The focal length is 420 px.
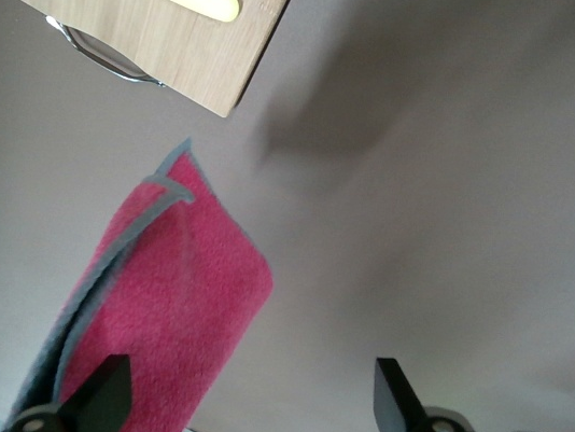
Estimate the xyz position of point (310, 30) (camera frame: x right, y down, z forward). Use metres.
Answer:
(0.018, -0.143, 0.319)

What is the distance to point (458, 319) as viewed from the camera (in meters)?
0.478

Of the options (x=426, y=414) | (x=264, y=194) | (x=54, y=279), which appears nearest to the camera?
(x=426, y=414)

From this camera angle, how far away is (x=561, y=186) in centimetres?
35.4

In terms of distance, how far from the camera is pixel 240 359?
2.087 feet

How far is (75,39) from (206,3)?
13.9cm

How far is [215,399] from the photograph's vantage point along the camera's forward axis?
29.01 inches

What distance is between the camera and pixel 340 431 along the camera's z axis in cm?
70.9

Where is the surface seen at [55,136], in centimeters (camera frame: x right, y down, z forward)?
(-24.8, -8.5, 44.0)

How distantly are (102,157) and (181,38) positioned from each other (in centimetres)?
17.9

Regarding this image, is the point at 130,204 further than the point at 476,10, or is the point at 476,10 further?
the point at 476,10

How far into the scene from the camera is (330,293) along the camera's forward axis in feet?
1.636

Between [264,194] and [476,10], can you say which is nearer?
[476,10]

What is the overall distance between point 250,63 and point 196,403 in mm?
259

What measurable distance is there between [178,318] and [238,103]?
0.827 ft

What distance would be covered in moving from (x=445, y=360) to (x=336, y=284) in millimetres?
182

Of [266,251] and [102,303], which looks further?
[266,251]

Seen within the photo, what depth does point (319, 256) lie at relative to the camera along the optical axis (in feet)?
1.527

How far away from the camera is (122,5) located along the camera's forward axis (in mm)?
326

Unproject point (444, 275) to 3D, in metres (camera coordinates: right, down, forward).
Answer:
(0.166, 0.063, 0.442)

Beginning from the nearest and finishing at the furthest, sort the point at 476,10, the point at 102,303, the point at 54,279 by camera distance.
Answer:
the point at 102,303 < the point at 476,10 < the point at 54,279

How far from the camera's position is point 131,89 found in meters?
0.385

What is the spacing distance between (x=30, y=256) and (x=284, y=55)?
48.5 cm
